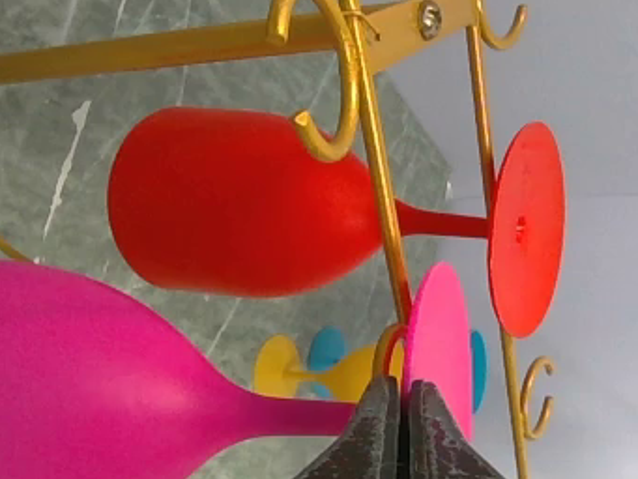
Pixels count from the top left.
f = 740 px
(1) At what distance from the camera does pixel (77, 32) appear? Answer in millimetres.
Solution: 517 millimetres
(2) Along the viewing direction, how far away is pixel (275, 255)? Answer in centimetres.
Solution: 30.6 centimetres
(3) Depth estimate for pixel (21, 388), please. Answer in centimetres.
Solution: 17.4 centimetres
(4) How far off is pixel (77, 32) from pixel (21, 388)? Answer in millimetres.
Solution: 393 millimetres
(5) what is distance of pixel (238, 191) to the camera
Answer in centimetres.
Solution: 30.2 centimetres
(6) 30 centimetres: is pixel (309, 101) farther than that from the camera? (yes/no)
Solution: Yes
